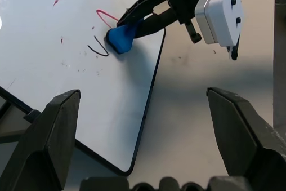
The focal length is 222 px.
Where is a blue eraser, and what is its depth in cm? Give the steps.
Position in the image: (121, 39)
Endpoints: (123, 25), (130, 48)
Span in pixels = sqrt((130 - 123)**2 + (48 - 25)**2) = 24 px
Real span ~ 3.0 cm
Depth = focal length * real span / span in pixels = 222 * 3.0 / 24 = 27.8 cm
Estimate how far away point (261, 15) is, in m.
0.50
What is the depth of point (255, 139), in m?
0.08
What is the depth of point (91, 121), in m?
0.21
